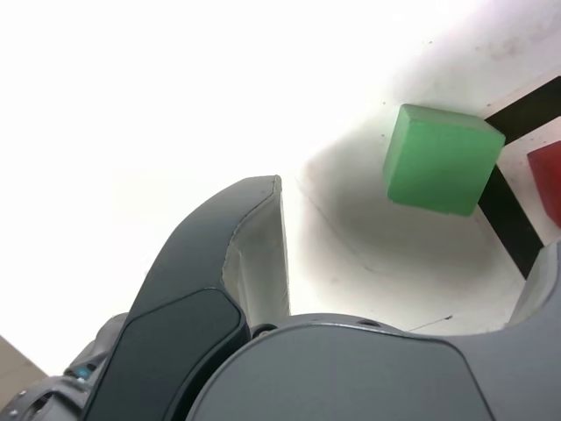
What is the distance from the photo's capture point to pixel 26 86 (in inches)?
8.92

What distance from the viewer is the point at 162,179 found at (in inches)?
9.26

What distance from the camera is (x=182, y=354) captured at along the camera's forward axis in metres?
0.063

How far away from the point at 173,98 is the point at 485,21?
16.8 cm

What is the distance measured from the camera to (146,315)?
0.071 metres

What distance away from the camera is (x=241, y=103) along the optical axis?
0.200 m

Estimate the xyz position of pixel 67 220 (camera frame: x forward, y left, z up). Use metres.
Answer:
(0.273, 0.169, -0.008)

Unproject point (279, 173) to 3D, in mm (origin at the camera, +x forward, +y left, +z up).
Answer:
(214, -1, 24)

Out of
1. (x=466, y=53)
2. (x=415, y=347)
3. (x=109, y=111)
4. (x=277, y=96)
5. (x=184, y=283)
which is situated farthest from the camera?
(x=109, y=111)

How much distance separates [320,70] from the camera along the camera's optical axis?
18.2 cm

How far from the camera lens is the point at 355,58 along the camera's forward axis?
17.6cm

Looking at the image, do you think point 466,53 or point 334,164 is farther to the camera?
point 334,164

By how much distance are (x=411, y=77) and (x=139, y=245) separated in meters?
0.221

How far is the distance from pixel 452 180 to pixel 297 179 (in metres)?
0.090

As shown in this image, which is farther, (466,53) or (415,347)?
(466,53)

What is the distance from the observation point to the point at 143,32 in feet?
0.635

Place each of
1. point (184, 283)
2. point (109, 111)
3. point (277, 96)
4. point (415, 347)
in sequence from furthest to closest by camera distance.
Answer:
point (109, 111) > point (277, 96) > point (184, 283) > point (415, 347)

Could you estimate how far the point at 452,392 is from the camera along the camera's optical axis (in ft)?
0.161

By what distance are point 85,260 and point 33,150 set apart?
9.7 centimetres

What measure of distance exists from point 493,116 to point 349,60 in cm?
7.9

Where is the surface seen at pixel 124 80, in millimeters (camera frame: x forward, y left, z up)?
(209, 95, 80)

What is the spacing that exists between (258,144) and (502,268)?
0.169 meters

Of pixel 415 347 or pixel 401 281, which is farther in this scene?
pixel 401 281
